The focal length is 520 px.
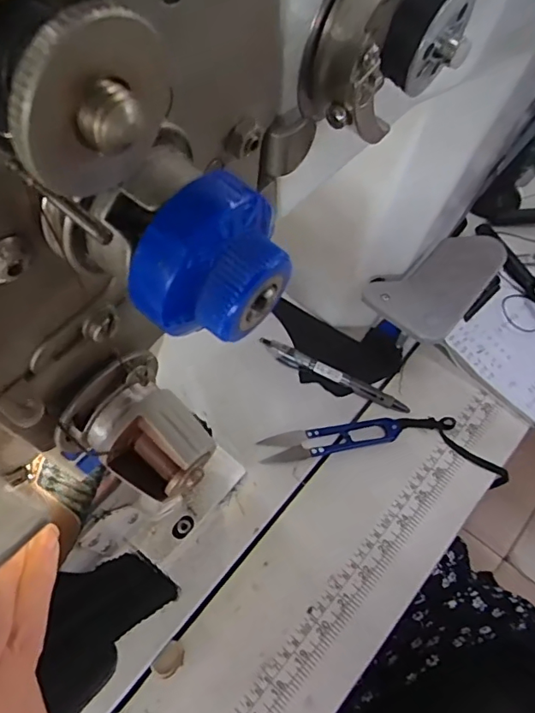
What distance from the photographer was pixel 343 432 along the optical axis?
0.446 m

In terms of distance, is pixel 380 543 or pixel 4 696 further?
pixel 380 543

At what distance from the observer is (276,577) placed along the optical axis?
391mm

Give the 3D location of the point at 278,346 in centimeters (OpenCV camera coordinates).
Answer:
(1.0, -0.9, 46.4)

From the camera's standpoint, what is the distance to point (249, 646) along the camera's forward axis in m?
0.369

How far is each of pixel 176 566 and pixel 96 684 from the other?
4.77 inches

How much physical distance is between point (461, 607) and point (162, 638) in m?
0.335

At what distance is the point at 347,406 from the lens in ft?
1.491

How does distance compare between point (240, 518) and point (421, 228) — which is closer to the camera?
point (421, 228)

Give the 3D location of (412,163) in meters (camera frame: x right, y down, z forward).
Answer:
(0.080, -0.106, 0.289)

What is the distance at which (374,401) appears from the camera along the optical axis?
456mm

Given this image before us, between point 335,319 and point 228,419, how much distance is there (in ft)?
0.458

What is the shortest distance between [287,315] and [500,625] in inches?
15.14

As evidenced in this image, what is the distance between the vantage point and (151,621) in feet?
1.233

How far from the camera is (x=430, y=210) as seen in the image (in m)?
0.325

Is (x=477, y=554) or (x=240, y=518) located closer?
(x=240, y=518)

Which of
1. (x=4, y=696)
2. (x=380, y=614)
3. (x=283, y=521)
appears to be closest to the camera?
(x=4, y=696)

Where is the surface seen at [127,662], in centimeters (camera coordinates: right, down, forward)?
(-10.2, 22.2, 36.6)

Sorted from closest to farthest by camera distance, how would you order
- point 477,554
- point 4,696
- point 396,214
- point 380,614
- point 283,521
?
1. point 4,696
2. point 396,214
3. point 380,614
4. point 283,521
5. point 477,554

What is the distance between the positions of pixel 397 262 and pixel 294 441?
16.8cm

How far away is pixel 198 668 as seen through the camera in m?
0.364

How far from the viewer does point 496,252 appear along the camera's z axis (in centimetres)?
39.7

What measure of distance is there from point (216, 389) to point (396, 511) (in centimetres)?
18.2
